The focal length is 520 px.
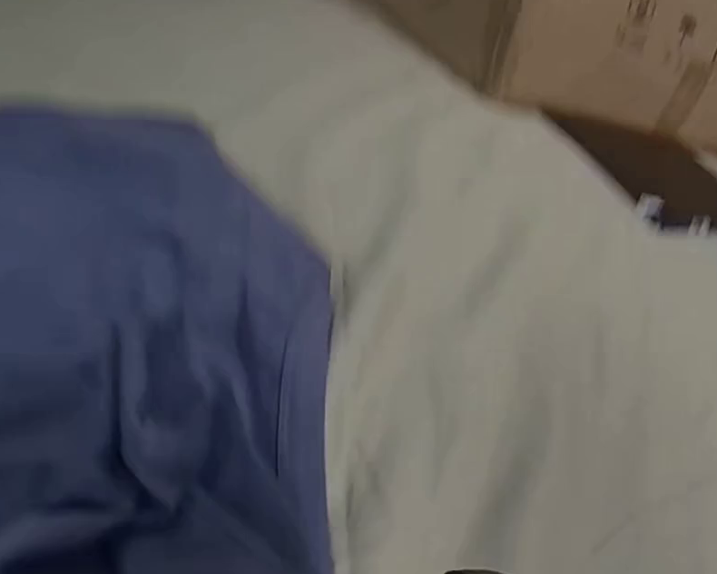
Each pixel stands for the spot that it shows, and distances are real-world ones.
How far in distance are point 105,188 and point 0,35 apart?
37.9 cm

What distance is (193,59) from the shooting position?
1.354 feet

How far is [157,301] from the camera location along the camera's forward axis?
22.2 centimetres

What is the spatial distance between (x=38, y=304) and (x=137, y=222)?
63 mm

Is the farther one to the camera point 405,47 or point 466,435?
point 405,47

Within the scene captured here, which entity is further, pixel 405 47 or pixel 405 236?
pixel 405 47

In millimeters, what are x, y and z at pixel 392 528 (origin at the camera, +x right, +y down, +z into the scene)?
(16, 83, 171)

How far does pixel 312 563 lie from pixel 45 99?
367 mm

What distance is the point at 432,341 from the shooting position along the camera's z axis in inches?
9.33

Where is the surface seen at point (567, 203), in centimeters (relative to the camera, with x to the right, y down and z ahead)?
(15.6, -6.2, 36.8)

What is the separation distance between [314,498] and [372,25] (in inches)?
22.17

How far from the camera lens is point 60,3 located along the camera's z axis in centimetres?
52.1

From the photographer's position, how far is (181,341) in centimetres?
21.5

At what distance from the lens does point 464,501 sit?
18.5 centimetres

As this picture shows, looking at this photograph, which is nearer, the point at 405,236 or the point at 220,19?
the point at 405,236

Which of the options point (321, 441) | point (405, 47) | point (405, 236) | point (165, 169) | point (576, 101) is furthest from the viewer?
point (405, 47)

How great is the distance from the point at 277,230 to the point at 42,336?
0.411 ft

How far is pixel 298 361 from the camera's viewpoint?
20.2cm

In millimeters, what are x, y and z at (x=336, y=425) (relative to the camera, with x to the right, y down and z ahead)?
(-7, 53, 194)

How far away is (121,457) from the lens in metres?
0.175

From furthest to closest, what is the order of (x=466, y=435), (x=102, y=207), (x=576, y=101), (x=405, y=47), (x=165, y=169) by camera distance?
1. (x=405, y=47)
2. (x=576, y=101)
3. (x=165, y=169)
4. (x=102, y=207)
5. (x=466, y=435)

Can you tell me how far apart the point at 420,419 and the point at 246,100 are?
273mm

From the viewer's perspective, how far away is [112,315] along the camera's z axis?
219 mm
